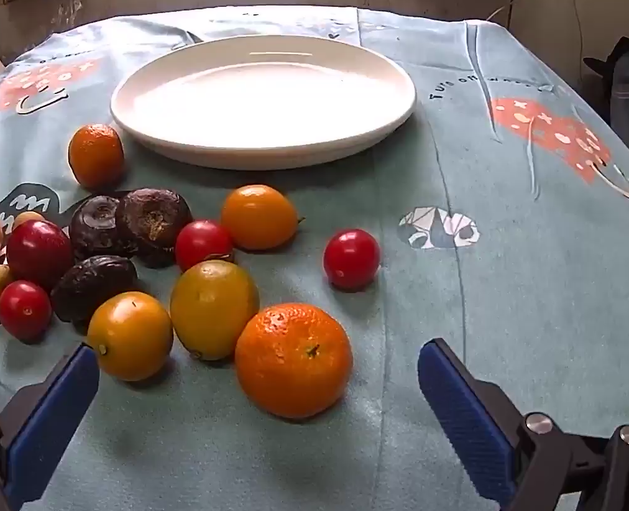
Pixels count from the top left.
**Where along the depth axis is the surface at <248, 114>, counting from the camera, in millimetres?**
The depth is 302 millimetres.

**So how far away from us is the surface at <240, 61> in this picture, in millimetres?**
Depth: 371 millimetres.

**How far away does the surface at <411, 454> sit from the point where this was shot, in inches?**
Depth: 5.2 inches.

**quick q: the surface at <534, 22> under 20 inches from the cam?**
No

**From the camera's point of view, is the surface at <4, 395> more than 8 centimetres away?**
Yes

